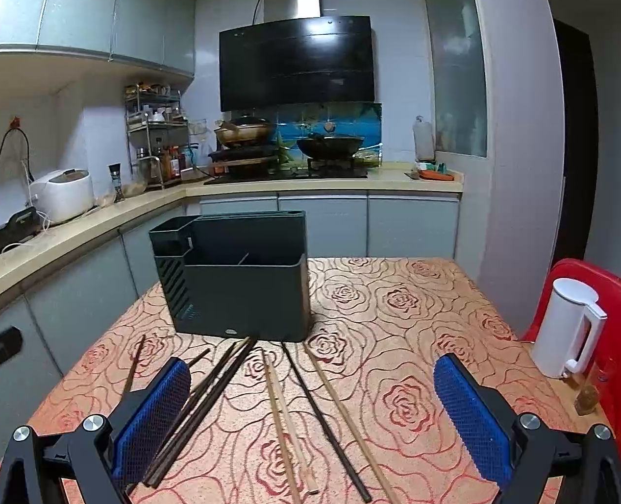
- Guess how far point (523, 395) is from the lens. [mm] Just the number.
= 257
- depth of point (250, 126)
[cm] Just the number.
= 133.5
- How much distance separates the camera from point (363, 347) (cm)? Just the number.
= 38.0
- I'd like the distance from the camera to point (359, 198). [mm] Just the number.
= 1186
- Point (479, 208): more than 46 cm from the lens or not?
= Yes
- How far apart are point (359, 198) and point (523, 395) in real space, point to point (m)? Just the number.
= 1.005
